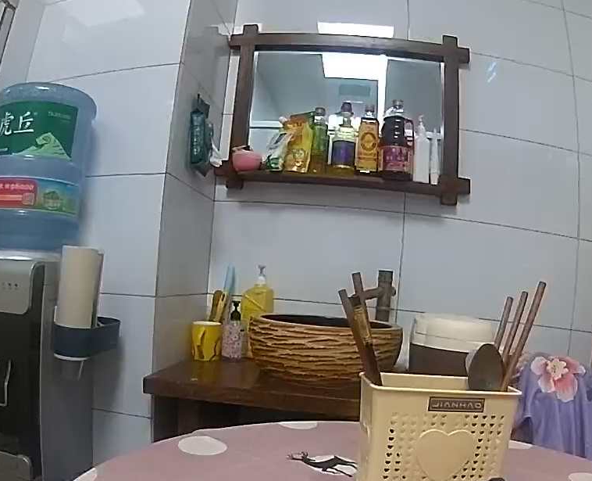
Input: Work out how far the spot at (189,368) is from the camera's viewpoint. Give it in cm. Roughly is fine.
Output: 117 cm or so.
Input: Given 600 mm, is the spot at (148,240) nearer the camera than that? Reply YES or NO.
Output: NO
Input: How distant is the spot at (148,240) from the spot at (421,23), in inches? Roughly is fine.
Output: The distance is about 46 in.
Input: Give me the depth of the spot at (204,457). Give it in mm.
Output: 569 mm, roughly.
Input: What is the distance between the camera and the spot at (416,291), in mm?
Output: Around 1433 mm.
